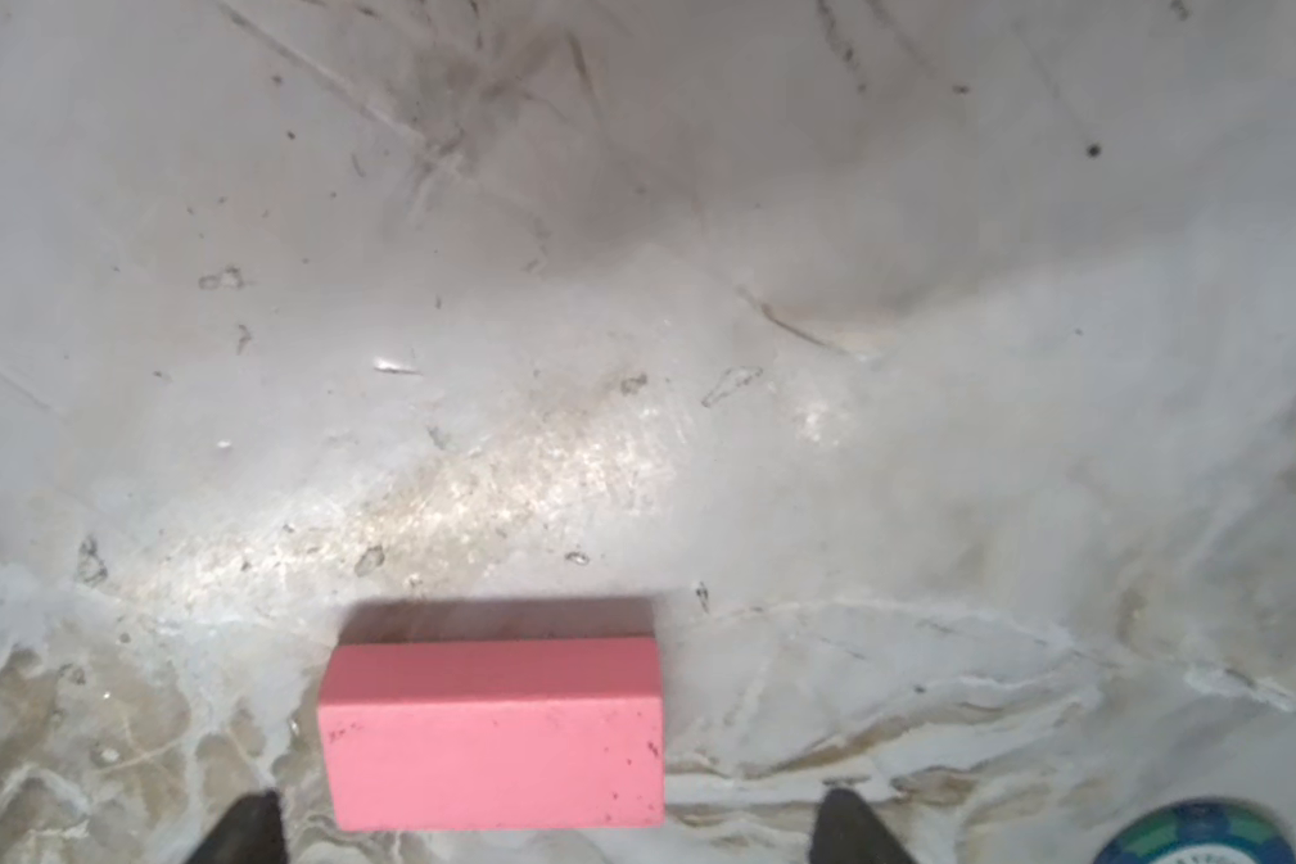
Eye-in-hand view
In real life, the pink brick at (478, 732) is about 5.9cm long.
